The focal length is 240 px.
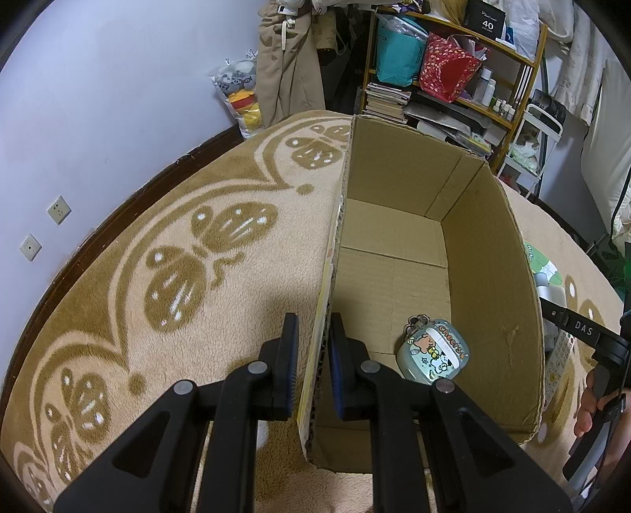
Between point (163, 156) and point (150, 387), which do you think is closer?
point (150, 387)

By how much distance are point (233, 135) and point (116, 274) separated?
3.690 ft

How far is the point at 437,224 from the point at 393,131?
5.35 inches

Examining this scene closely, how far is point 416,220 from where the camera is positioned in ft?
0.886

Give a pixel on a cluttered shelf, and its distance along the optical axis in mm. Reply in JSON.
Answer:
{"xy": [454, 79], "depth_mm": 594}

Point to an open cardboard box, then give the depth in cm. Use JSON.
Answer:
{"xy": [395, 190], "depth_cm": 25.0}

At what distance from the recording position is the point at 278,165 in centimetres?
35.1

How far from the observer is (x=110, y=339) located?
0.190 metres

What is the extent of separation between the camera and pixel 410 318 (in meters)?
0.209

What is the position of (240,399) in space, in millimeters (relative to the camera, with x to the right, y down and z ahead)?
(-22, 43, 62)

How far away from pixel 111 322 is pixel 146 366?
0.259 ft

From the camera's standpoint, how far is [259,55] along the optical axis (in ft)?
2.479

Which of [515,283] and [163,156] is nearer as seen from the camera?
[515,283]

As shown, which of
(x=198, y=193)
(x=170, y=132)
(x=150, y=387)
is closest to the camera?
(x=150, y=387)

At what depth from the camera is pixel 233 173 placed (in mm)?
341

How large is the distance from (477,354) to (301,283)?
0.179 m

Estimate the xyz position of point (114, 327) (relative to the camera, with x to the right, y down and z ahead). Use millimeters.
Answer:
(-223, 79, 198)

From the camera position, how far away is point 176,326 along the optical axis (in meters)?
0.207

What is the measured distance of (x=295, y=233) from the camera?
0.274 metres
